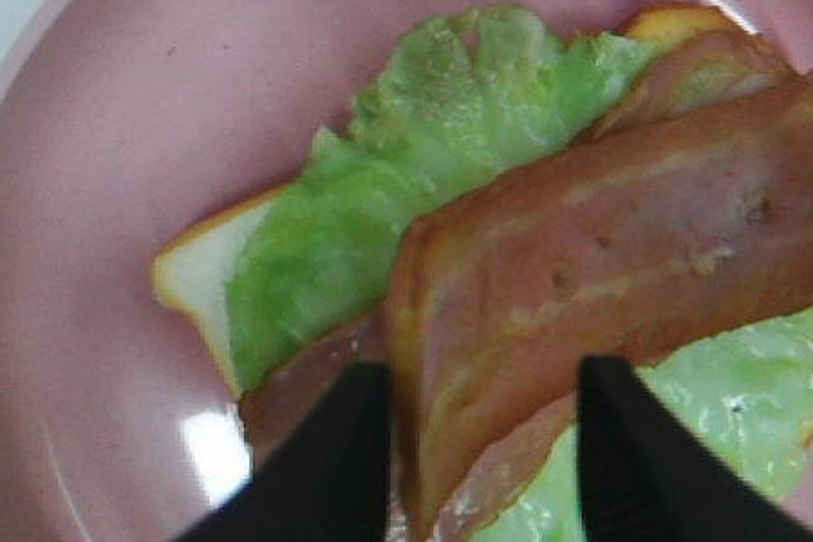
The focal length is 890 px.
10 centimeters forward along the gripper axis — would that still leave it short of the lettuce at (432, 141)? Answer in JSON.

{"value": false}

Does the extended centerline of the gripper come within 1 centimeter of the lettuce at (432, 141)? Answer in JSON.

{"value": false}

